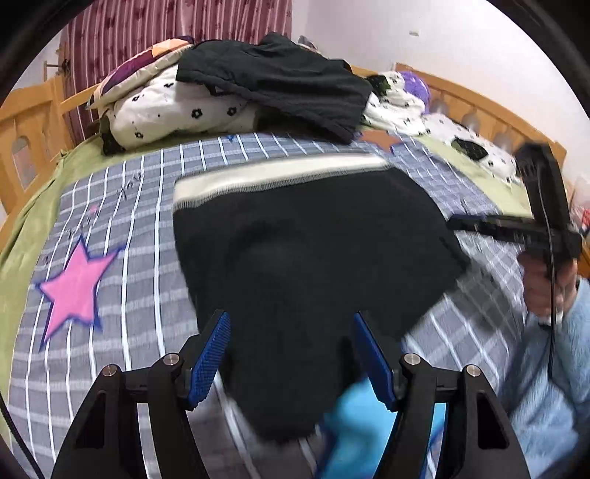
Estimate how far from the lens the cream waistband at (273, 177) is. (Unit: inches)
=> 10.2 inches
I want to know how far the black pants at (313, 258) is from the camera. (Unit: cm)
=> 21.0 centimetres
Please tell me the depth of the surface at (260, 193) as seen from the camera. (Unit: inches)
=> 9.7 inches
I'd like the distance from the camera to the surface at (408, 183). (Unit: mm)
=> 293 millimetres
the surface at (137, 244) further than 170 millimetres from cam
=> yes
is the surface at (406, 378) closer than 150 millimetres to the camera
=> yes
